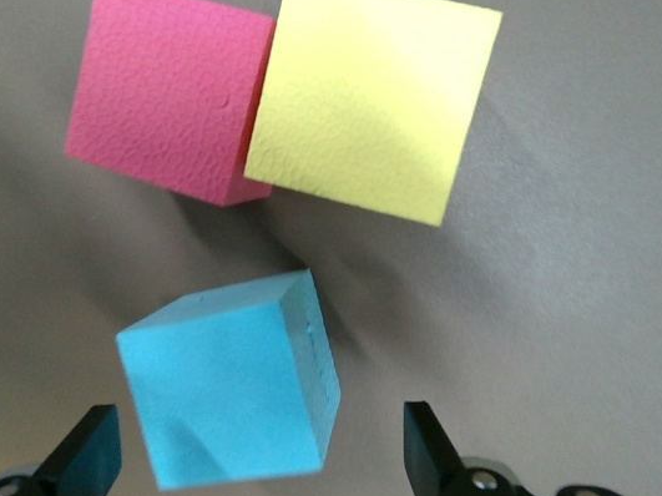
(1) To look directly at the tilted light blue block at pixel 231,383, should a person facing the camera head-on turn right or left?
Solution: right
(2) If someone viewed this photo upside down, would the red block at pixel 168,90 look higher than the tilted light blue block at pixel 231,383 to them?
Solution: no
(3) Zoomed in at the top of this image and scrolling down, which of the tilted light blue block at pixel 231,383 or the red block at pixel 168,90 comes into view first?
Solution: the red block
